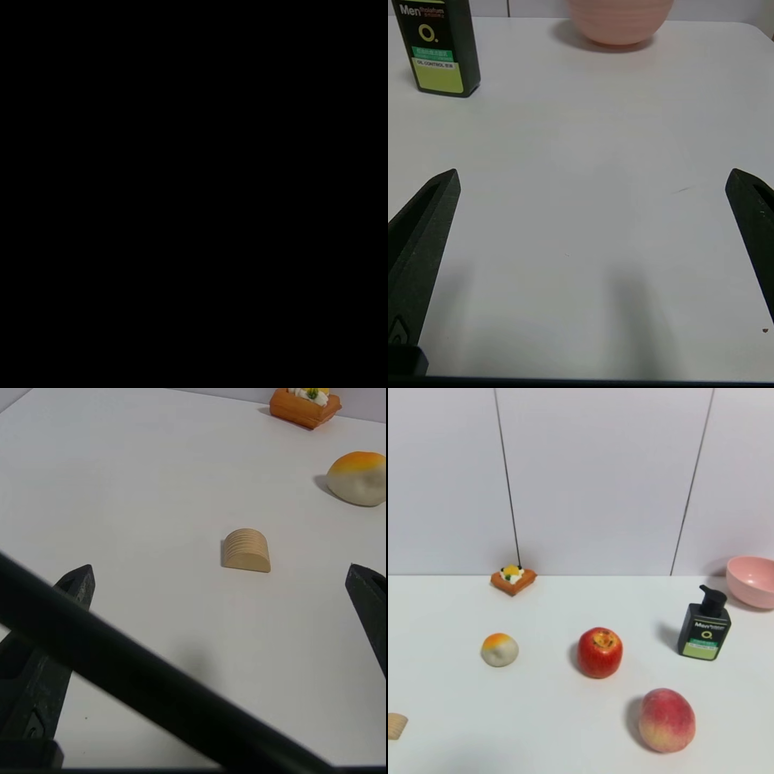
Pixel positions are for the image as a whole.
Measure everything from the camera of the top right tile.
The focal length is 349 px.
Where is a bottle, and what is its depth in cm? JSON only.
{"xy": [436, 47], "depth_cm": 33.3}
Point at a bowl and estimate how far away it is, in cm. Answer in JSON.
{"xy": [620, 20], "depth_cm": 41.9}
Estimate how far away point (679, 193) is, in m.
0.26
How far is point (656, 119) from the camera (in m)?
0.34
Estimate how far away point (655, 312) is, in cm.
19.2
